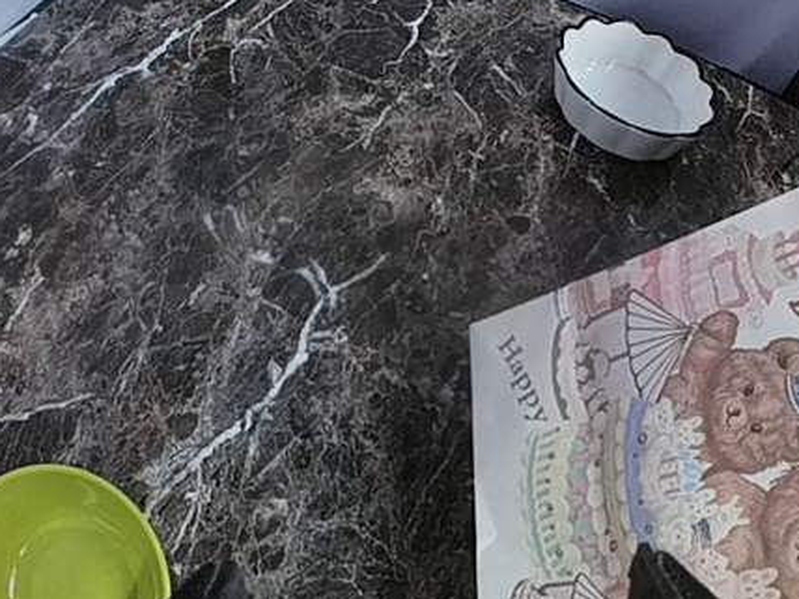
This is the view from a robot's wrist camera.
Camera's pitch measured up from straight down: 30 degrees
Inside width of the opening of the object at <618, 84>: 13 cm
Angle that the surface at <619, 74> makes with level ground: 18 degrees
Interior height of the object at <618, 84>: 3 cm
